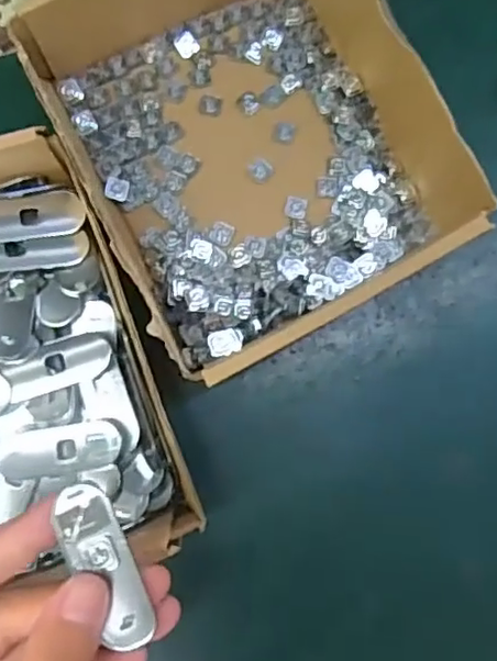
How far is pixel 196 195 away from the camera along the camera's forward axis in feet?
0.979

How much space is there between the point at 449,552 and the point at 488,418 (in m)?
0.066

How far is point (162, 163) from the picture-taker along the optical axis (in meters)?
0.299

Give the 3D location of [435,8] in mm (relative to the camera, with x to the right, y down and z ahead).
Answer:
(96, -165, 326)

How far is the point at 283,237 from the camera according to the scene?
0.298 metres

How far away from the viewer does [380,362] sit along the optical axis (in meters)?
0.303

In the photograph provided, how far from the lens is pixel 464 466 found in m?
0.307

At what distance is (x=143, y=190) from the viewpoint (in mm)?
297

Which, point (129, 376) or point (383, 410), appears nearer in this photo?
point (129, 376)

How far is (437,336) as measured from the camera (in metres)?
0.306

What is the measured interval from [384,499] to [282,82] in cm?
20.4

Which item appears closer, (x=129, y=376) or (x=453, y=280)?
(x=129, y=376)

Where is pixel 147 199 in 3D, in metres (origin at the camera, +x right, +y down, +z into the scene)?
(-0.046, -0.060, 0.297)

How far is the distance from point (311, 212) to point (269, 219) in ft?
0.065

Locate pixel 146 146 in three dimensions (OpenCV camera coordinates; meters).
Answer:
(-0.047, -0.085, 0.299)

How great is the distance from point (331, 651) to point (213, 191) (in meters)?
0.220

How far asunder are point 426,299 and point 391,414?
2.22 inches

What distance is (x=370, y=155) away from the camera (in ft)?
0.994

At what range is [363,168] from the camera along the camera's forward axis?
30.2cm

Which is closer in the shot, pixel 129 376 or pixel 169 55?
pixel 129 376

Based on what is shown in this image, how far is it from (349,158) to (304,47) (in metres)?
0.059
